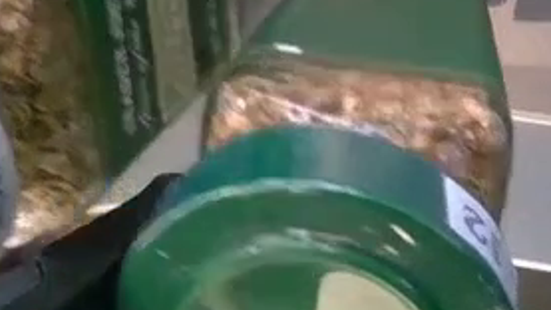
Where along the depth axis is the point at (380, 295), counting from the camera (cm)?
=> The point at (380, 295) sits 6.7 cm from the camera.
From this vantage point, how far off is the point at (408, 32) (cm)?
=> The z-distance from the camera to the point at (408, 32) is 10.5 cm.
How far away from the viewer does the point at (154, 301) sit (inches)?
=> The point at (154, 301) is at a depth of 2.9 in.
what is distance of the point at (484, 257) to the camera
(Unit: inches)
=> From the viewpoint of this photo, the point at (484, 257) is 2.6 in away.
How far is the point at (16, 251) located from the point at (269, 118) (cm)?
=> Measured point to point, the point at (16, 251) and the point at (269, 118) are 4.1 cm apart.
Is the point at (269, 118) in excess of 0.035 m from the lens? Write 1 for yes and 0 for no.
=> 1
